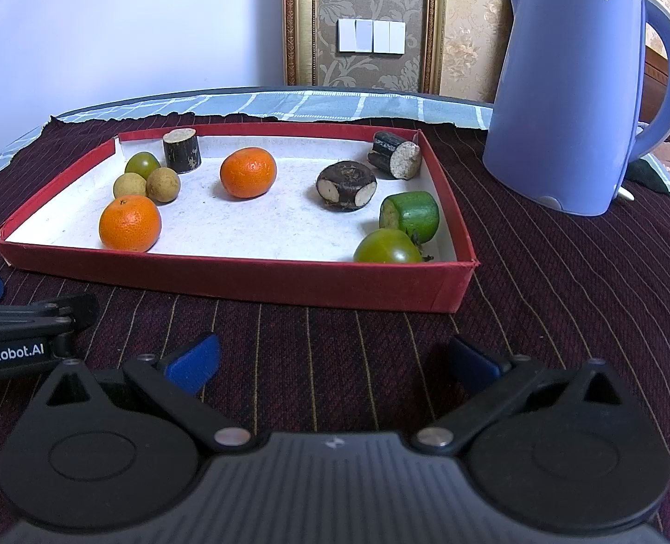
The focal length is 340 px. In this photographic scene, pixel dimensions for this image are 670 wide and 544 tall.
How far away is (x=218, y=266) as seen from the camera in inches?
5.98

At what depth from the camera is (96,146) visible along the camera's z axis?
1.238 ft

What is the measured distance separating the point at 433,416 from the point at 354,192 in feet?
0.488

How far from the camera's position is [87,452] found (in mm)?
42

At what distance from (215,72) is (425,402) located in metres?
0.974

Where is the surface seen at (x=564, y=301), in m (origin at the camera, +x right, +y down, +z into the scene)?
(0.135, 0.019, 0.171)

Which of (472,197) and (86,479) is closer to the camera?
(86,479)

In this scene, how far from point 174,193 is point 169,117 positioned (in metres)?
0.274

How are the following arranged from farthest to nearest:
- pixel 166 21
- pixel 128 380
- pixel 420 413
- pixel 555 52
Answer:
pixel 166 21 → pixel 555 52 → pixel 420 413 → pixel 128 380

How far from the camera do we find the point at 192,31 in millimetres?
711

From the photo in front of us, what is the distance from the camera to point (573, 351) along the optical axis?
0.471 ft

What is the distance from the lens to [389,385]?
140 mm

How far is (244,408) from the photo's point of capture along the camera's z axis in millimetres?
131

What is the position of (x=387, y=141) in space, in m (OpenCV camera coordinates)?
(0.043, -0.105, 0.263)

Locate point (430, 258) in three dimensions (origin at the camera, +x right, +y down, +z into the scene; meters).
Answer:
(0.055, -0.008, 0.192)

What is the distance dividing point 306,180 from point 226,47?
2.539 ft

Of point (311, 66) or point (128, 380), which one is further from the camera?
point (311, 66)

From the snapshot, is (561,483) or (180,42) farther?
(180,42)

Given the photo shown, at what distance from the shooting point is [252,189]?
0.783 ft

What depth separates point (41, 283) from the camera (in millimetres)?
177

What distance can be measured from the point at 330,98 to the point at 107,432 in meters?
0.528

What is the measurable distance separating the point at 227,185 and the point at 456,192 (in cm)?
18.0

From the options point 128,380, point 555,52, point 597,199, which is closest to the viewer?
point 128,380
